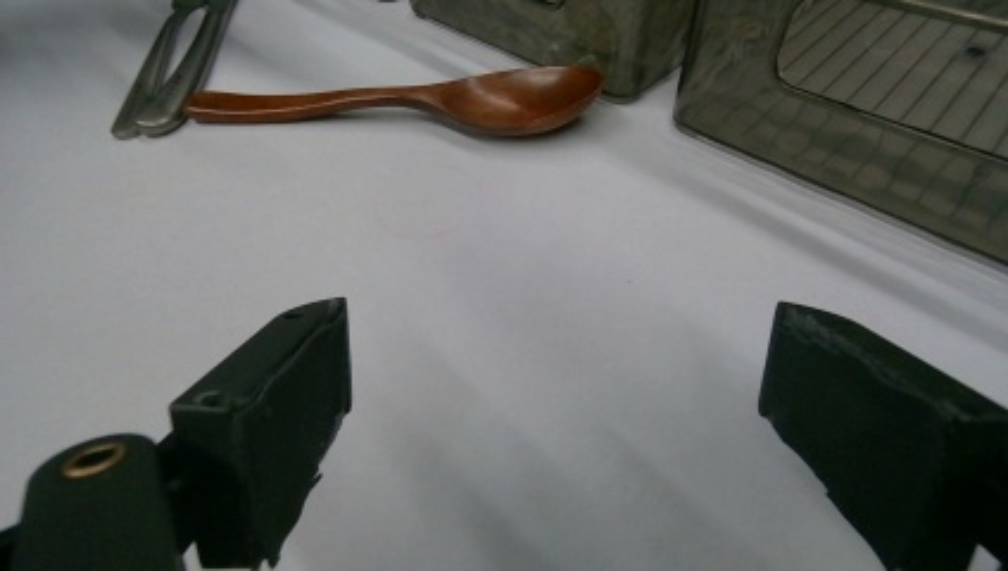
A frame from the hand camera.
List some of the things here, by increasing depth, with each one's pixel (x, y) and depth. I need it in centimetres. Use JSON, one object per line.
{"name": "brown wooden spoon", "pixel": [543, 98], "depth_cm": 19.8}
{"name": "transparent gray plastic container", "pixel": [899, 108], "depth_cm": 20.3}
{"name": "metal peeler", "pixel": [153, 105], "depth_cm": 23.0}

